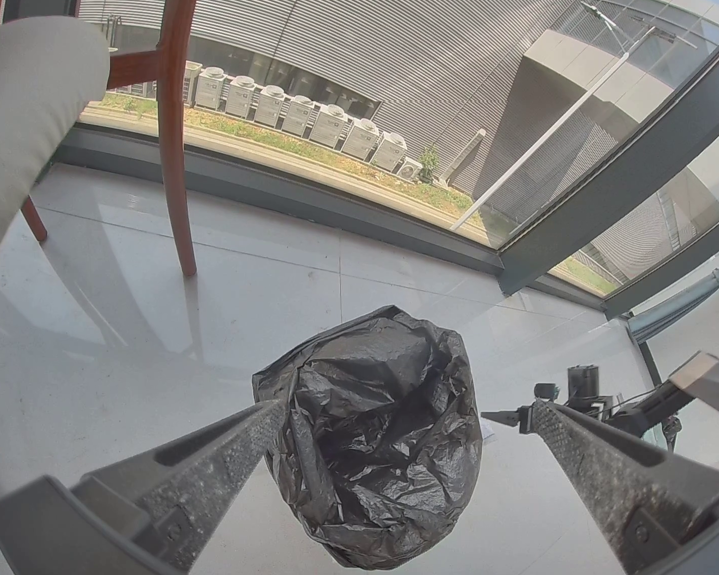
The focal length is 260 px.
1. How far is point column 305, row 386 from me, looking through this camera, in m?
0.223 metres
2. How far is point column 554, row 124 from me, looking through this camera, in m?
0.495 metres
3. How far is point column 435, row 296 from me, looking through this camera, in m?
0.728 metres
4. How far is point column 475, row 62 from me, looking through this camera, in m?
0.401 metres
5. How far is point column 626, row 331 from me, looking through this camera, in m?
1.722 metres
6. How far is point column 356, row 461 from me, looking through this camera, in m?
0.254 metres
